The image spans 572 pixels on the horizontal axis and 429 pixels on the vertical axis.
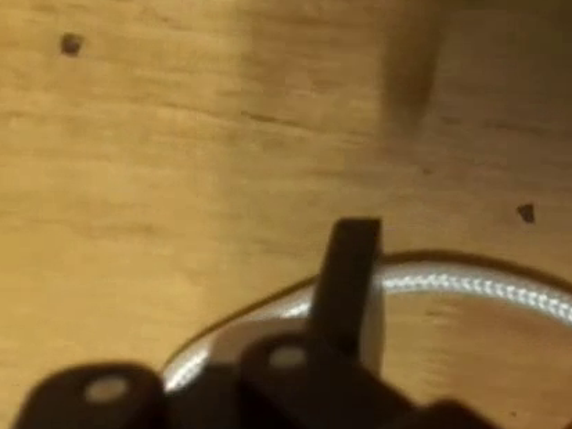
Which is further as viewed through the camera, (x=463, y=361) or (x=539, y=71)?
(x=463, y=361)

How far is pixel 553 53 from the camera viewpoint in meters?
0.182

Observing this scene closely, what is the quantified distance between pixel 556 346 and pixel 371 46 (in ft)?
0.260

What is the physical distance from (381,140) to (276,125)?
21 millimetres

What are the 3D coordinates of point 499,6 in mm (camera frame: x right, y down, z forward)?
(38, -38, 179)

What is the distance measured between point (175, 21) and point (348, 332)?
3.41 inches

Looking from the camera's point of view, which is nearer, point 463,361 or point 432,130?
point 432,130

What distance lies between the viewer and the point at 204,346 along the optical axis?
0.232 m

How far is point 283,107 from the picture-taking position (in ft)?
0.649

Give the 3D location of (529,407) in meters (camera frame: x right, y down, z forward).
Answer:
(0.055, 0.044, 0.227)

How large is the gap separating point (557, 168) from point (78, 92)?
94 mm

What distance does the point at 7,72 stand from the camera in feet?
0.669

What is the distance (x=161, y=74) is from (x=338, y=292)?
0.263 ft

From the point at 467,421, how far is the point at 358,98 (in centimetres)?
10.6

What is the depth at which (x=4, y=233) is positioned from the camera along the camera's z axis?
22.4cm

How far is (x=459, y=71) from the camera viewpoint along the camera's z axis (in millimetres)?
187

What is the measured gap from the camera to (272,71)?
194 mm

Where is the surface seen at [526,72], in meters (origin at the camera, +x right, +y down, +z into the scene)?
(0.045, -0.026, 0.185)

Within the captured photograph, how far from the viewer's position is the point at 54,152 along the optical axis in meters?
0.212

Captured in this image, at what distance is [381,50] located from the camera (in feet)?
0.616
